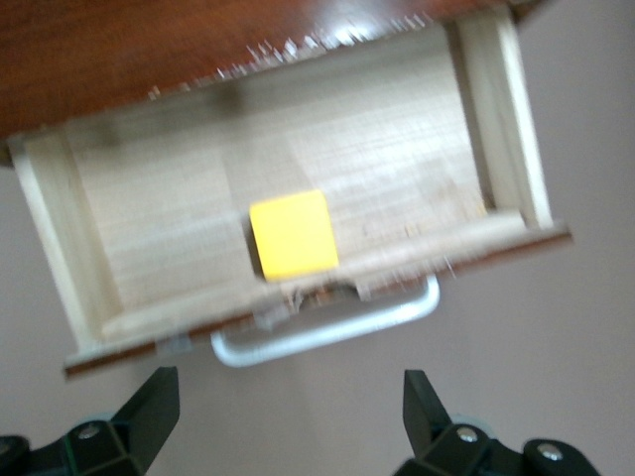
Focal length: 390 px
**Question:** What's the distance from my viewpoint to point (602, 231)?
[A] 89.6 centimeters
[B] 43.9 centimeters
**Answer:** [B] 43.9 centimeters

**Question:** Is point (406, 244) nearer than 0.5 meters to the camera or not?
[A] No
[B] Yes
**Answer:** [B] Yes

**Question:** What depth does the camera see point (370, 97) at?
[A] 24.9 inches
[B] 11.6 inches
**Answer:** [B] 11.6 inches

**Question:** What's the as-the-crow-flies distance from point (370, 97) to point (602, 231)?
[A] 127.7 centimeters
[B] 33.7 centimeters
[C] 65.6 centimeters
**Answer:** [B] 33.7 centimeters

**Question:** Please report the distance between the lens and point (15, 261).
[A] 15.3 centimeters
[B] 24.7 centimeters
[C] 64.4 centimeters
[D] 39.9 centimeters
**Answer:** [D] 39.9 centimeters

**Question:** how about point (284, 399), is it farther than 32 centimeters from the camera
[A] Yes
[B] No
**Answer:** [A] Yes

